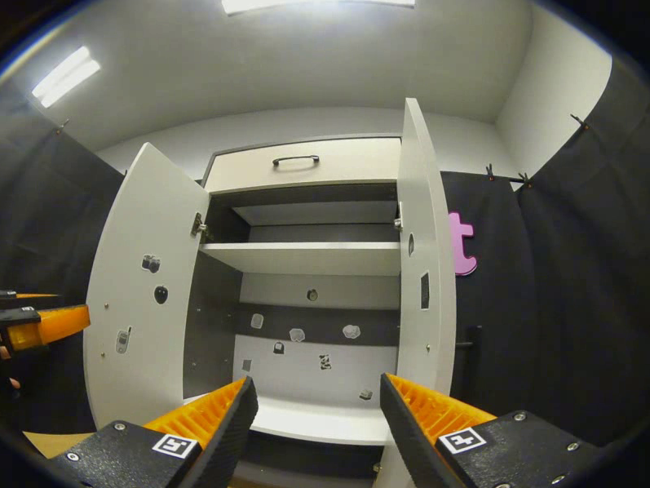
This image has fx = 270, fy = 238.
Prompt: What is the depth value of the shoe cabinet at (312, 205)? I need it in cm. Leave out the unit.
Response: 73

Prompt: In this picture, how far from the camera is the surface at (111, 336)? I need it in cm. Leave out the unit.
Response: 31

Prompt: Please tell me the depth of the surface at (140, 130) as seen from the camera. I need it in cm. Leave out the unit.
Response: 255

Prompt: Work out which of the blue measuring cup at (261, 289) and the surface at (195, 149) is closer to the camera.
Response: Not visible

